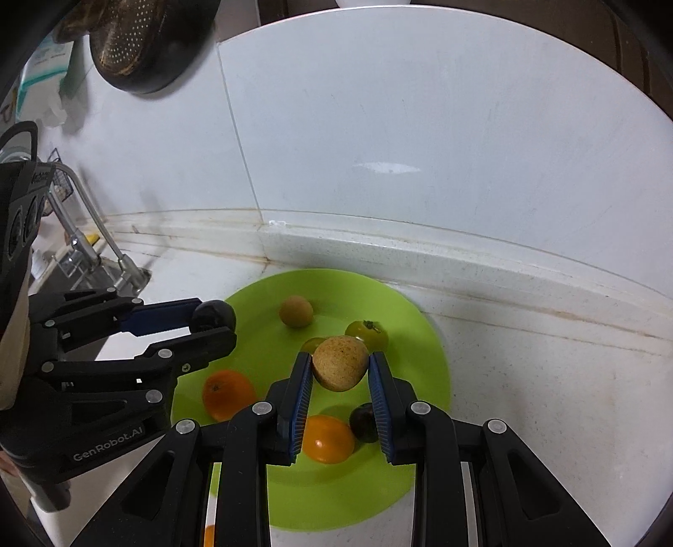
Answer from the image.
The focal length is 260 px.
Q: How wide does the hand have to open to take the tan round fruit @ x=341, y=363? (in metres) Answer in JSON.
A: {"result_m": 0.024}
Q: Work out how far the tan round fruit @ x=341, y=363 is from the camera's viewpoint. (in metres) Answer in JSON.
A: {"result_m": 0.106}
